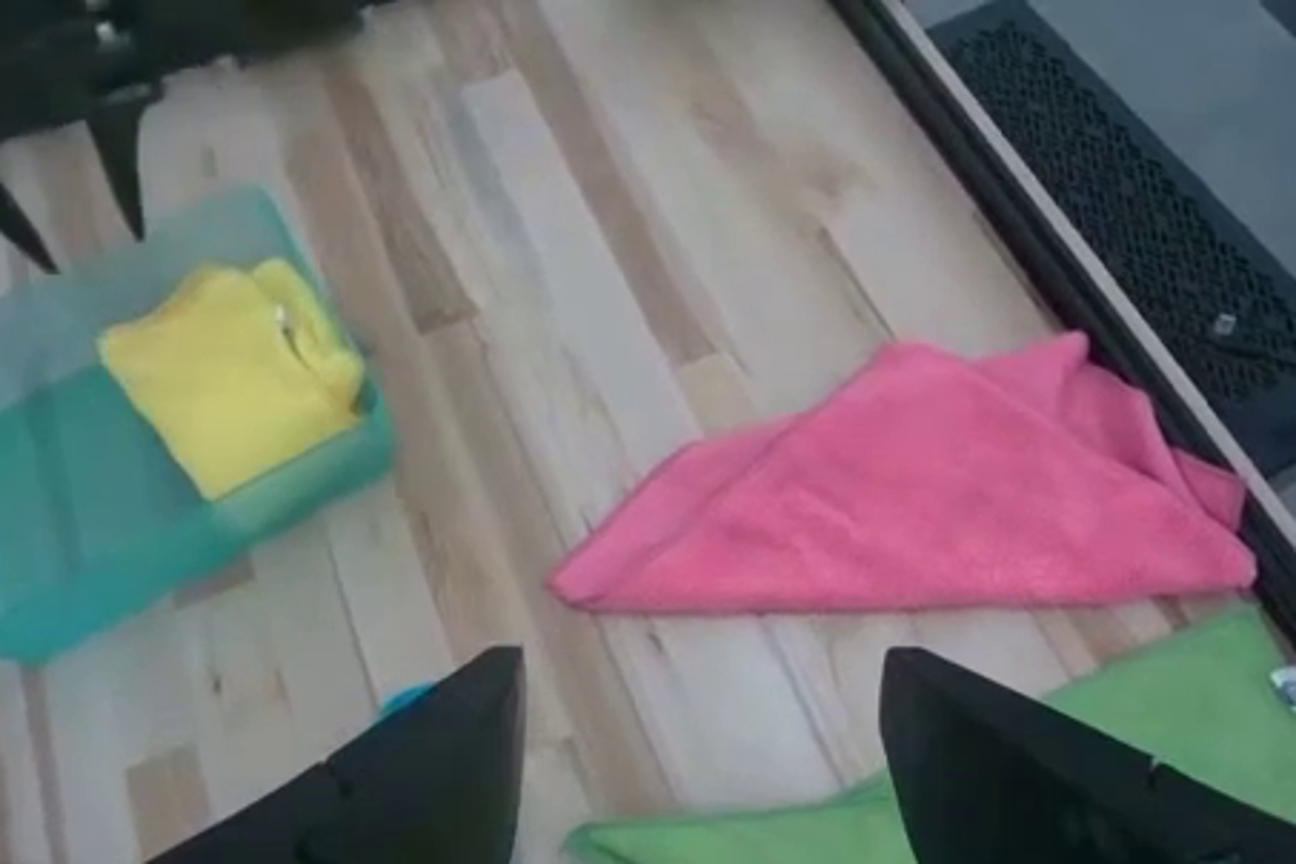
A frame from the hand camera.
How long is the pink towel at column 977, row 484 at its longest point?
It measures roughly 11.7 inches.

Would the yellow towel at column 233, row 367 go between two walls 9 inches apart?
yes

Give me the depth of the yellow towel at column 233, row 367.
19.9 inches, roughly.

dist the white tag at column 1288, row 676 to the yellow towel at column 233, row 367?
Somewhere around 22.4 inches.

